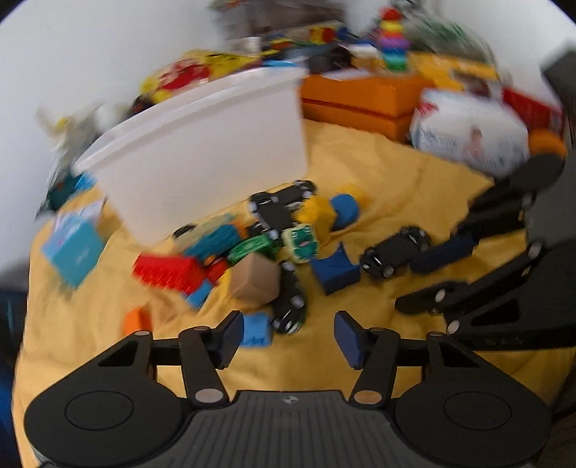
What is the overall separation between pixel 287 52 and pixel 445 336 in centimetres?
63.3

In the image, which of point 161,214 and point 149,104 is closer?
point 161,214

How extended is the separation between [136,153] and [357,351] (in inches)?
9.78

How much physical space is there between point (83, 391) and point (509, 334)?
0.470 feet

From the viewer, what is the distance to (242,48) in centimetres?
49.1

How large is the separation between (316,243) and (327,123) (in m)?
0.298

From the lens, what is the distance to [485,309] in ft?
0.301

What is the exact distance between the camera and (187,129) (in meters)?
0.223

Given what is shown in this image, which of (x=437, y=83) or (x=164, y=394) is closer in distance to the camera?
(x=164, y=394)

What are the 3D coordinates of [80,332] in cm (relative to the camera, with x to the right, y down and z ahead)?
(-21.7, 7.9, 21.1)

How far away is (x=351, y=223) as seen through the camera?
23.6cm

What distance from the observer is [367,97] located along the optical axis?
337 millimetres

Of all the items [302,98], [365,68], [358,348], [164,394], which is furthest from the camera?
[302,98]

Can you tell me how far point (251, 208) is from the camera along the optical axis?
245mm

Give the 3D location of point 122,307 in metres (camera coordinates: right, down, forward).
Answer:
(-0.161, 0.050, 0.225)

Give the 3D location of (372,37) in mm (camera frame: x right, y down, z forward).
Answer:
(177, -455, 399)

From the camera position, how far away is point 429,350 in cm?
7.8

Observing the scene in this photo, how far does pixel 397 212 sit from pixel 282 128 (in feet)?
0.490

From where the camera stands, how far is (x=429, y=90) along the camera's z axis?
0.975ft

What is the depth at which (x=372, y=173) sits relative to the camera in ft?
0.950

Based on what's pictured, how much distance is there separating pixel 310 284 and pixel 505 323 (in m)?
0.145

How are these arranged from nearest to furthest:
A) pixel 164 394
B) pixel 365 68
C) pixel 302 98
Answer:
pixel 164 394, pixel 365 68, pixel 302 98

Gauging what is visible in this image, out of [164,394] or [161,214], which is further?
[161,214]
